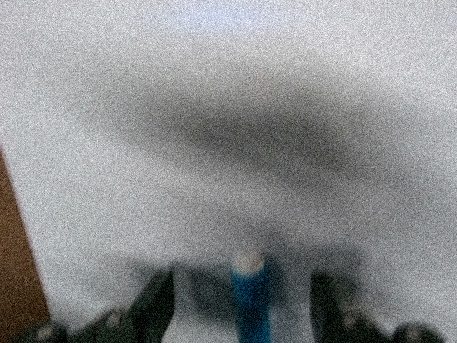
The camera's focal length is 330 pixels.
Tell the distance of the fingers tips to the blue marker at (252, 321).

1.6 cm

